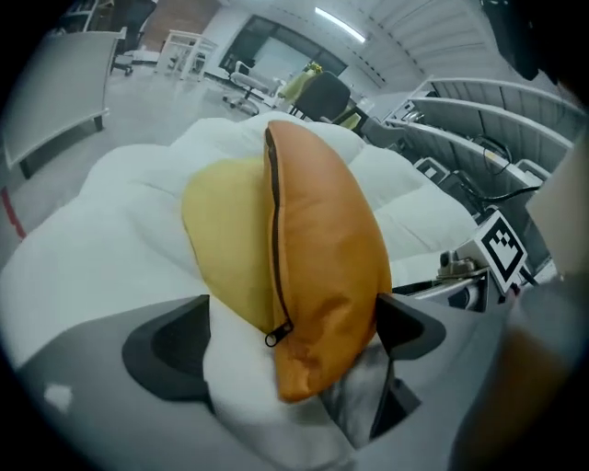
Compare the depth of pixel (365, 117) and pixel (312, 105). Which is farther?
pixel (312, 105)

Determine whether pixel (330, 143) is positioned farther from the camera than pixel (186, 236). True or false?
true

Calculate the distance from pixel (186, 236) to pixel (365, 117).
40.3 inches

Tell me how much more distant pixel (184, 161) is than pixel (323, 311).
3.7 inches

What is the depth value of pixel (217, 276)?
4.3 inches

